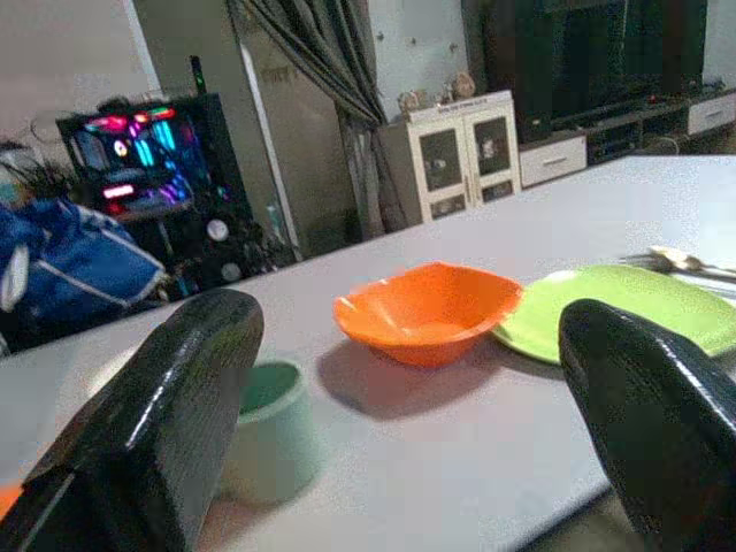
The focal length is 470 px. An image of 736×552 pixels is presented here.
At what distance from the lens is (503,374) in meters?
0.42

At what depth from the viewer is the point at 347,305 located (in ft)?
1.61

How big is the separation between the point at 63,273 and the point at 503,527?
0.82 meters

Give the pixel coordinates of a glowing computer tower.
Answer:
[138,148]

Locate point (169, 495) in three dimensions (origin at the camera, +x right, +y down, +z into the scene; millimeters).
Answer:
(-28, 30, 64)

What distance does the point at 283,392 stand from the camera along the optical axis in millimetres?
356

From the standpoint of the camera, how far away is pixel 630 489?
7.8 centimetres

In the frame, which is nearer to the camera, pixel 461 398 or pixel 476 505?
pixel 476 505

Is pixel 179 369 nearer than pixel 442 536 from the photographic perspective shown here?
Yes

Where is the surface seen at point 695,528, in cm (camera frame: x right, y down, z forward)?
(4.4, 3.4, 6.5)

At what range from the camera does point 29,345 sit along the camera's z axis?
780 millimetres

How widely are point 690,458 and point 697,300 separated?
0.47 m

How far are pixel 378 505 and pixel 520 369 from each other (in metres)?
0.18

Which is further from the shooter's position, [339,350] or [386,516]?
[339,350]

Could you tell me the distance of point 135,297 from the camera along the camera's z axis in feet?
2.82

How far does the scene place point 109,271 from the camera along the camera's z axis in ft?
2.76

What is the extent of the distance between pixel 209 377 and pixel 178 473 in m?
0.01

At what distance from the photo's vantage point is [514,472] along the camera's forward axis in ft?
1.04
